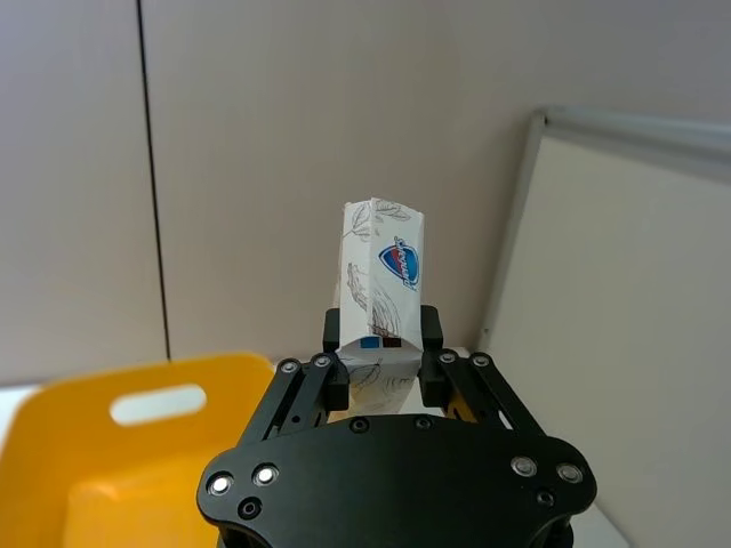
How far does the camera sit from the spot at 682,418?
Roughly 34.8 cm.

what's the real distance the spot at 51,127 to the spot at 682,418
56.3 cm

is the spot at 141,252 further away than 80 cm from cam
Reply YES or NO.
NO

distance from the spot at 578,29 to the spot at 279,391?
They're about 48.9 cm apart.

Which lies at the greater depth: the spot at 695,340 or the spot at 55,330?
Farther: the spot at 55,330

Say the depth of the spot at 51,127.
The camera is 37.1 cm from the spot at 51,127.

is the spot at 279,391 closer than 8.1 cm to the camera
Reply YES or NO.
NO

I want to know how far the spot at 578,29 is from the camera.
Looks like 45.4 cm.

